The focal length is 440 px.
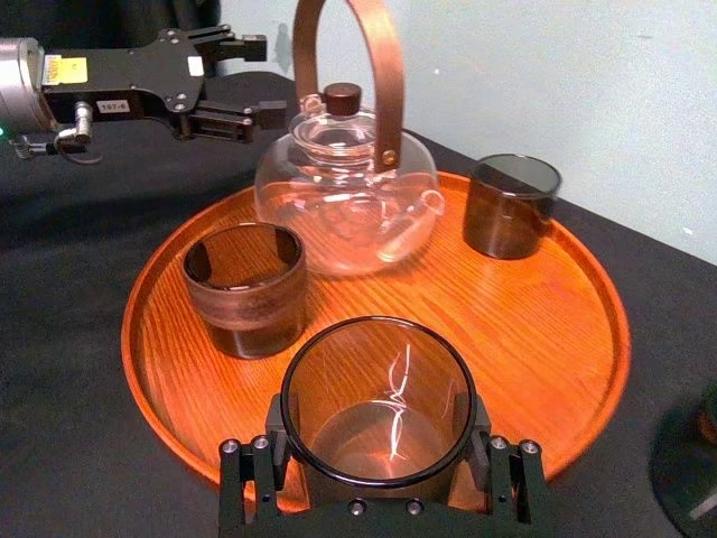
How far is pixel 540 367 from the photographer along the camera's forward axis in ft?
0.88

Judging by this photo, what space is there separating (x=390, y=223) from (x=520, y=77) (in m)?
0.25

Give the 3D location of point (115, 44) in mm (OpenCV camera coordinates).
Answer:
(-470, -444, 837)

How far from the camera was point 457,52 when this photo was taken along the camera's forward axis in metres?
0.48

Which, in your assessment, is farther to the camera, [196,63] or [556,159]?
[556,159]

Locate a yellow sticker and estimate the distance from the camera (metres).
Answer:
(64,71), 0.285 metres

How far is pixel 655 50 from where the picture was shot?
1.103 ft

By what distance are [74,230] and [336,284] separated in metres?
0.26

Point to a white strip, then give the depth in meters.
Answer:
[112, 107], 0.292 meters

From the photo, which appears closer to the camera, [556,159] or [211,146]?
[556,159]

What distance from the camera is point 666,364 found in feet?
0.90

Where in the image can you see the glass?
[379, 405]

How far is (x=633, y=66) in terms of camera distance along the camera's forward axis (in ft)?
1.15

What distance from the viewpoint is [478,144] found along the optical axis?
50.0 centimetres

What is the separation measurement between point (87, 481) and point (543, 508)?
21.4 centimetres

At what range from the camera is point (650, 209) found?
38.3 cm

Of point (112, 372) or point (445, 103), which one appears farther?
point (445, 103)

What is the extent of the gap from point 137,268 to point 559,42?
41.2 centimetres

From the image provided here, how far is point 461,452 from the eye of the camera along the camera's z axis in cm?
15.5

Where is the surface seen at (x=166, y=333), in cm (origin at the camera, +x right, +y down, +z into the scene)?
(-12.9, 3.8, 29.1)
